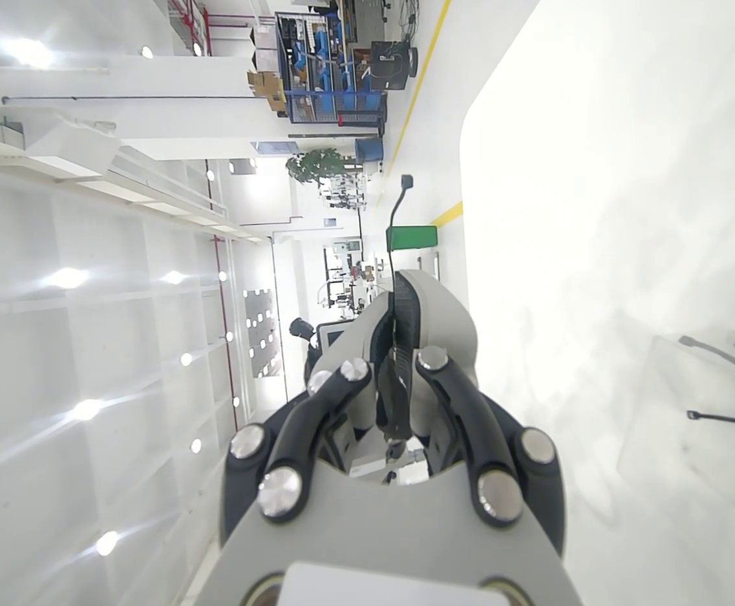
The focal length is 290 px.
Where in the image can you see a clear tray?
(677,389)

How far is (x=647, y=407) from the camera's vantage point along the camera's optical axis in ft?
0.57

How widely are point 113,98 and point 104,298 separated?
2.90 m

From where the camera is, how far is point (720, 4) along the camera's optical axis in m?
0.11

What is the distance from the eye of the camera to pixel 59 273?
431.7 centimetres

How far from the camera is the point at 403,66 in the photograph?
9.446 ft

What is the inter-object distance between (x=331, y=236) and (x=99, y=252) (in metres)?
4.16

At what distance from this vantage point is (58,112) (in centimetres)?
411.1

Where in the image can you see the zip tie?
(391,261)

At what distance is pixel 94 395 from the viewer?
4.55 meters

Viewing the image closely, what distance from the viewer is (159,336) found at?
18.590 feet

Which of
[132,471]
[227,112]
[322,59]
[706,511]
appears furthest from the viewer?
[132,471]

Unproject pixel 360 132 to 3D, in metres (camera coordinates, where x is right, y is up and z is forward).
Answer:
(-0.095, 2.878, 4.709)

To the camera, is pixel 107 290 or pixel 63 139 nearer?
pixel 63 139

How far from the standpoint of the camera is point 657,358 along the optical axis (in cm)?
16.5

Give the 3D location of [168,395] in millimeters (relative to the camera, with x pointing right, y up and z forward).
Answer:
(-3578, -1651, 5708)

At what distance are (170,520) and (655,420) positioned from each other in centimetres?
733.3

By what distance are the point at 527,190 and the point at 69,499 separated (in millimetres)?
6120

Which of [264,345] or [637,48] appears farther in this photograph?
[264,345]
